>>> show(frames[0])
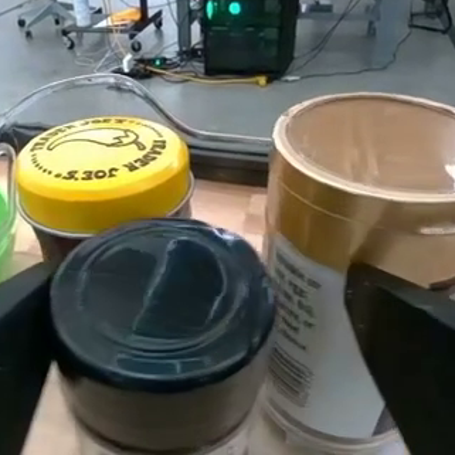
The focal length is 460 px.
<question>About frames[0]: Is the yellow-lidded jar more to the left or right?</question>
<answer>left</answer>
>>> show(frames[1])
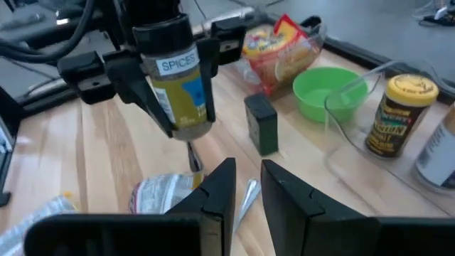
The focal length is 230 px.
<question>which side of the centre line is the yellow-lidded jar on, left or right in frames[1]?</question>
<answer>right</answer>
